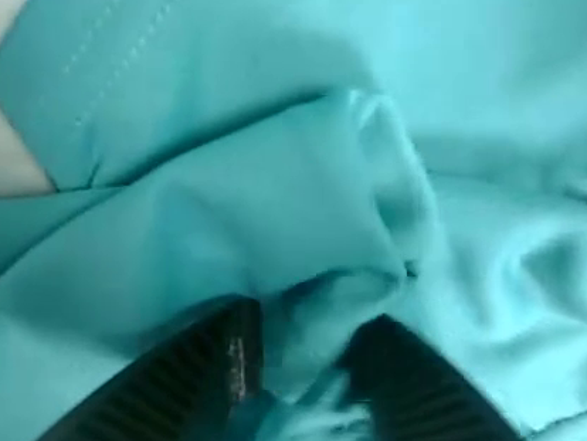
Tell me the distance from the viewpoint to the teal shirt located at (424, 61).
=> 10.7 centimetres
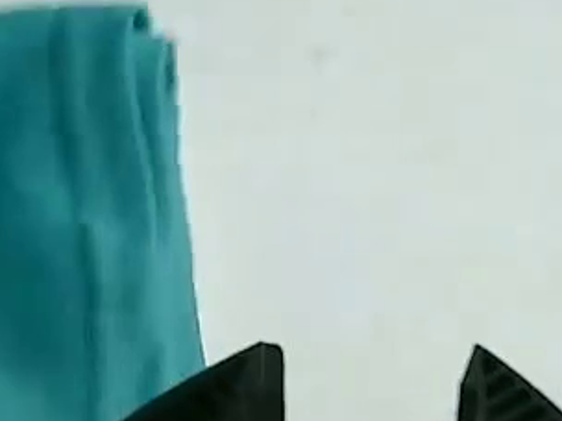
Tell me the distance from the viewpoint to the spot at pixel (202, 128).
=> 27.1 centimetres
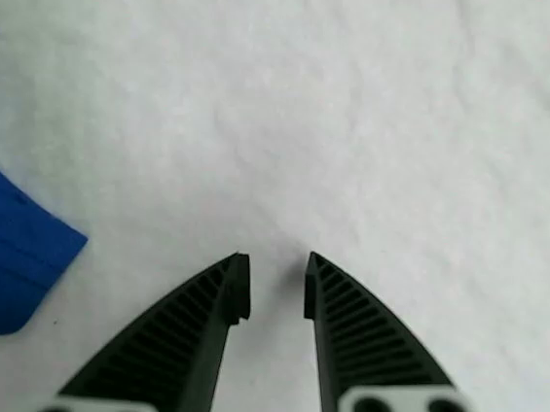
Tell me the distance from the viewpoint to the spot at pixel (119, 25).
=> 13.6 centimetres
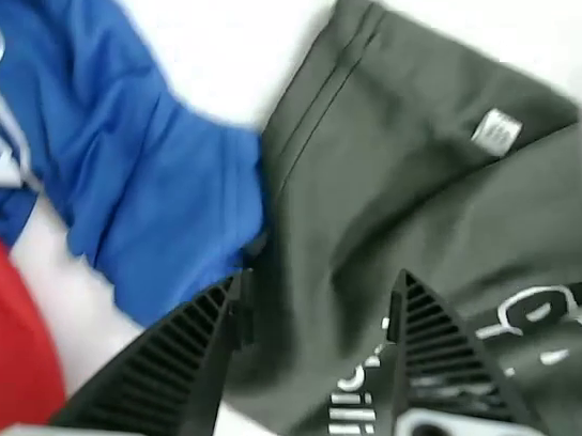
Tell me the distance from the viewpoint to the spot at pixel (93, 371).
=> 22.1 centimetres
